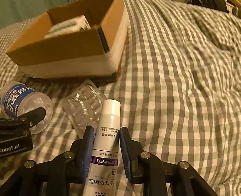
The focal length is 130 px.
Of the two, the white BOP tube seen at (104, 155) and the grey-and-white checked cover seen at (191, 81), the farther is the grey-and-white checked cover.
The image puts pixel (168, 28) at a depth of 0.30 m.
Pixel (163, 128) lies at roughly 0.16 m from the camera.
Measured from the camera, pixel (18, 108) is 0.13 m away.
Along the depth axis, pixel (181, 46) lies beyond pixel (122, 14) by 0.05 m.
